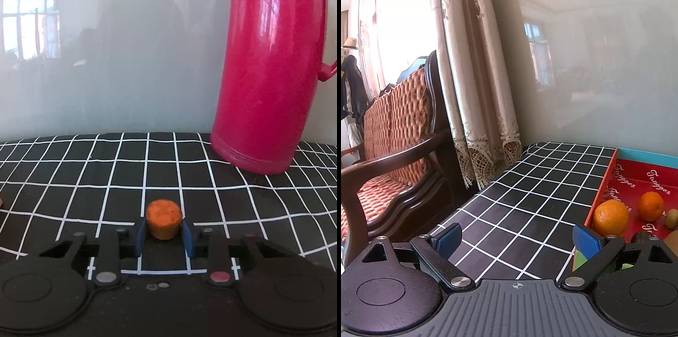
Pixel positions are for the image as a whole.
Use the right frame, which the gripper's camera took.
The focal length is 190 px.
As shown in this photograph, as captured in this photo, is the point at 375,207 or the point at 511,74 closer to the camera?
the point at 511,74

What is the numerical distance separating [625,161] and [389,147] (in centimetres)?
112.4

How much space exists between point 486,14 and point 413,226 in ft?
2.349

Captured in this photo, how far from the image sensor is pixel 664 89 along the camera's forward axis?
320 mm

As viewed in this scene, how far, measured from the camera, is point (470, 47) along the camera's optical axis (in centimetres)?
47.9

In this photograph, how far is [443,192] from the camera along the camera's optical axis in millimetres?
682

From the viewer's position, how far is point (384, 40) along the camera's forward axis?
1149mm

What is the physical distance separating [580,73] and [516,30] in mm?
244

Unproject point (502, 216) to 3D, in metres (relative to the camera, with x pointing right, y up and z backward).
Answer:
(-0.010, -0.072, -0.288)

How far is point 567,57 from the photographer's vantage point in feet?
1.444

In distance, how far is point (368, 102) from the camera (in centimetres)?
146.0

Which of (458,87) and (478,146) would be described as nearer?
(458,87)

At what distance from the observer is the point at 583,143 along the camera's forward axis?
516 millimetres

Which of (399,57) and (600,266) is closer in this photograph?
(600,266)

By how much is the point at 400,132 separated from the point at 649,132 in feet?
3.194

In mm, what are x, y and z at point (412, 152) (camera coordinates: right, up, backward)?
(-298, 53, -544)

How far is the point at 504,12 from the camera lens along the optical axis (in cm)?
47.3
